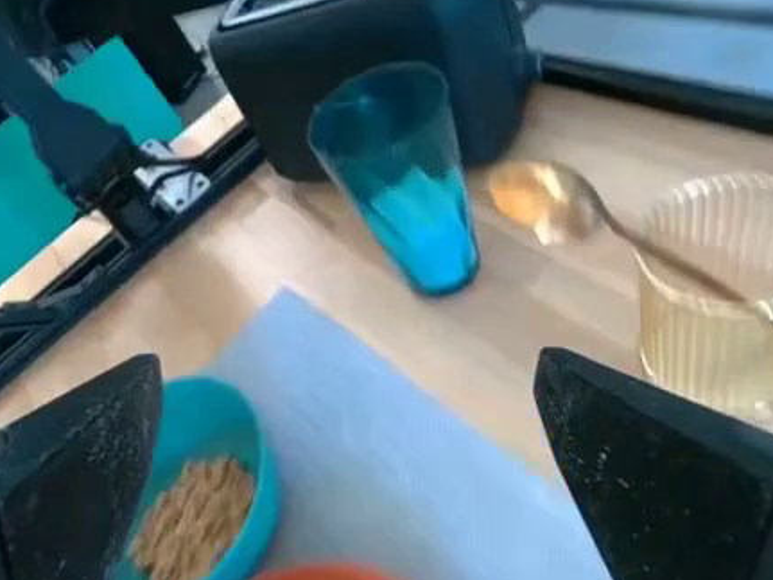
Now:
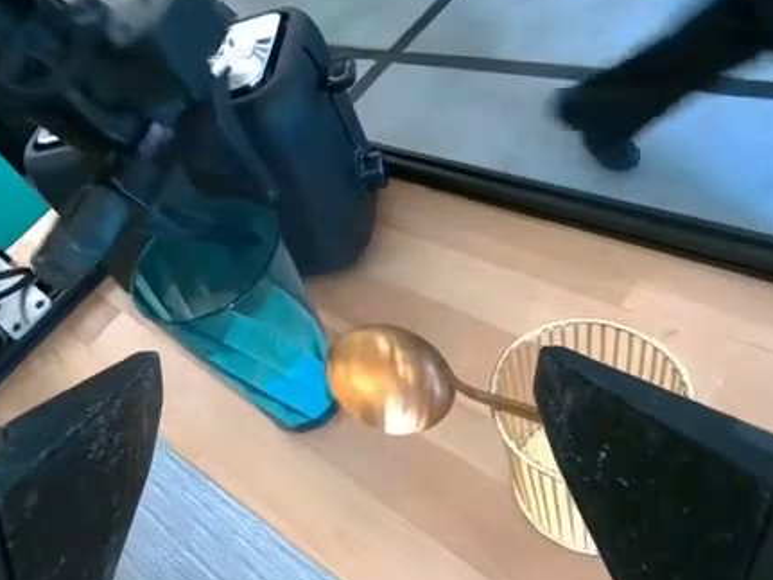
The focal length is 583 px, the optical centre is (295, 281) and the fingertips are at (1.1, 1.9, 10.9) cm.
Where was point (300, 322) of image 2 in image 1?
[453, 182]
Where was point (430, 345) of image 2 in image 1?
[585, 181]
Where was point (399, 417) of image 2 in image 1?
[550, 230]
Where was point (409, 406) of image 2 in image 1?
[561, 221]
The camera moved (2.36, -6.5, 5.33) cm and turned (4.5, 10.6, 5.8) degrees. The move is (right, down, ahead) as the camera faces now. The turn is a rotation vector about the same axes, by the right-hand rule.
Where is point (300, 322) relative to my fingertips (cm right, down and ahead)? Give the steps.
In image 1: (453, 182)
Lens distortion: small
Corrected for the turn = (453, 182) rotated by (-4.5, -10.6, -5.8) degrees = (333, 221)
Shift in y = 221 − 322 = -101 px
Pixels from centre = 221 − 281 = -60 px
Depth = (focal length × move down − pixels from centre × move ahead) ÷ shift = (583 × (-6.5) − (-60) × 5.33) ÷ (-101) = (-3789.5 − (-319.8)) ÷ (-101) = -3469.7 ÷ (-101) = 34.4 cm
Right of the camera = (x − centre x) × depth ÷ focal length = (300 − 295) × 34.4 ÷ 583 = 0.3 cm
Down from the camera = (y − centre y) × depth ÷ focal length = (322 − 281) × 34.4 ÷ 583 = 2.4 cm
Offset = (right, down, depth) − fingertips = (0.3, 2.4, 34.4) − (1.1, 1.9, 10.9) = (-0.8, 0.5, 23.5) cm
Between the fingers? no
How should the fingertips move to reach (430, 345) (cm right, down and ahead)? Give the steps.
In image 1: (585, 181)
Lens distortion: small
Corrected for the turn = (585, 181) rotated by (-4.5, -10.6, -5.8) degrees = (450, 212)
Shift in y = 212 − 345 = -133 px
Pixels from centre = 212 − 281 = -69 px
Depth = (focal length × move down − pixels from centre × move ahead) ÷ shift = (583 × (-6.5) − (-69) × 5.33) ÷ (-133) = (-3789.5 − (-367.77)) ÷ (-133) = -3421.73 ÷ (-133) = 25.7 cm
Right of the camera = (x − centre x) × depth ÷ focal length = (430 − 295) × 25.7 ÷ 583 = 6.0 cm
Down from the camera = (y − centre y) × depth ÷ focal length = (345 − 281) × 25.7 ÷ 583 = 2.8 cm
Offset = (right, down, depth) − fingertips = (6.0, 2.8, 25.7) − (1.1, 1.9, 10.9) = (4.9, 0.9, 14.8) cm
Between the fingers? no
